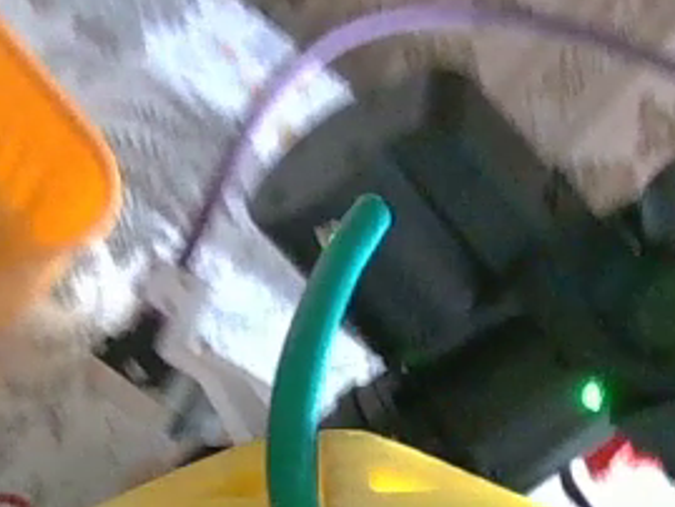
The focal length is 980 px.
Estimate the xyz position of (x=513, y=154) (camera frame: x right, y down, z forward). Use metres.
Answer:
(0.047, -0.027, 0.266)

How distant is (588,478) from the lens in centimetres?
53.2

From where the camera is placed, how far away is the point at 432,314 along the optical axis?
271 mm

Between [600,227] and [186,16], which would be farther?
[186,16]

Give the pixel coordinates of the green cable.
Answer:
(294, 422)

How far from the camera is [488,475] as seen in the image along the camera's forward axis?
0.288 meters

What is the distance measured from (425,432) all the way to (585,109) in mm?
431

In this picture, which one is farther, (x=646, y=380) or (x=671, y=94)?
(x=671, y=94)

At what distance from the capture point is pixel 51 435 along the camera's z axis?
1.281 feet

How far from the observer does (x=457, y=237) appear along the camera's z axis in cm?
26.2

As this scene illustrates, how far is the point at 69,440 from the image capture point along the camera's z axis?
39.3 centimetres

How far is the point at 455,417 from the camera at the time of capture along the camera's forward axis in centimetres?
28.6

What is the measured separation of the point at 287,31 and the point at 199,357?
467mm

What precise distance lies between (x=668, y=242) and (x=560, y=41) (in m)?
0.410

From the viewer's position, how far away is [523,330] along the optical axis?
0.283 metres

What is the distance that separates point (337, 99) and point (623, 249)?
393 mm

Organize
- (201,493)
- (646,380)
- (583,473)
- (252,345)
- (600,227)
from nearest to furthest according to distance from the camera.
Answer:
(201,493), (646,380), (600,227), (252,345), (583,473)

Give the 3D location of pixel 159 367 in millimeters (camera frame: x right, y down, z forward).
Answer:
(-58, 37, 324)
